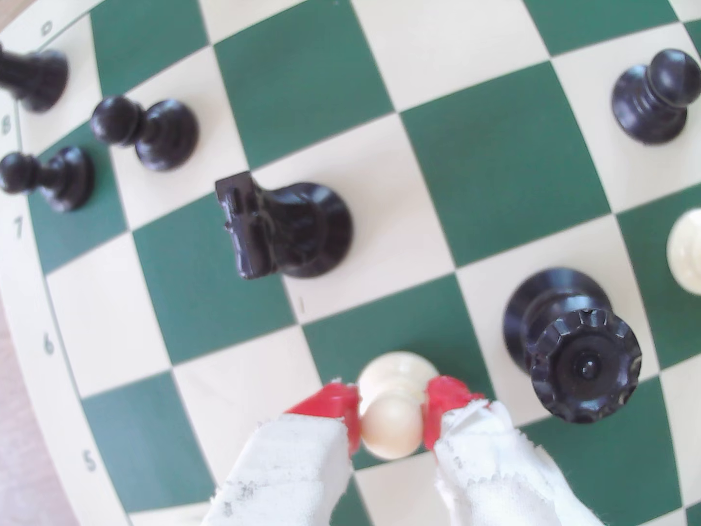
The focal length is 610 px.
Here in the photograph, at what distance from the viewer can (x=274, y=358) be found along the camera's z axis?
0.139m

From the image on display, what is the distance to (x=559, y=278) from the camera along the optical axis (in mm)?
120

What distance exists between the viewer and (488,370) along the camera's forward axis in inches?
4.99

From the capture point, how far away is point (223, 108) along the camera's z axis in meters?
0.142

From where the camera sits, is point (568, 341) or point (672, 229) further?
point (672, 229)

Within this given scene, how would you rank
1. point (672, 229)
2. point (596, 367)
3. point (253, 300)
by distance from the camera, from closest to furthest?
point (596, 367), point (672, 229), point (253, 300)

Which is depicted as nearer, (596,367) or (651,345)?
(596,367)

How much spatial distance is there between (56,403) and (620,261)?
15.9 centimetres

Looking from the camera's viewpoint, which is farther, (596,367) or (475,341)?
(475,341)

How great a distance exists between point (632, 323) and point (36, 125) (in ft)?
0.575

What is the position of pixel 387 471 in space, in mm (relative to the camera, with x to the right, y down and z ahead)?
(8, 48, 132)

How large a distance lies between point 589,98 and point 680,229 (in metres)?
0.035

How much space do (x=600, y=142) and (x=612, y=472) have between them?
75 mm

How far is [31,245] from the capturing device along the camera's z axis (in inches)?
6.27

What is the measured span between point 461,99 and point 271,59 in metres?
0.047

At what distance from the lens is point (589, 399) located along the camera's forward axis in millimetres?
74

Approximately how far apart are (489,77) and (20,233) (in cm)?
14.2

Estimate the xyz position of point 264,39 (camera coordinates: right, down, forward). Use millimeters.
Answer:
(-22, -56, 138)

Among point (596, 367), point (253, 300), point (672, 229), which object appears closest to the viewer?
point (596, 367)

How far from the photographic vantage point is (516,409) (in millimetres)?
125

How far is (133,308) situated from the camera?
5.87 inches

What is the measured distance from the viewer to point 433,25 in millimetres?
128

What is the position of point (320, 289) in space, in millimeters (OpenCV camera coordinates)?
(-7, 6, 136)
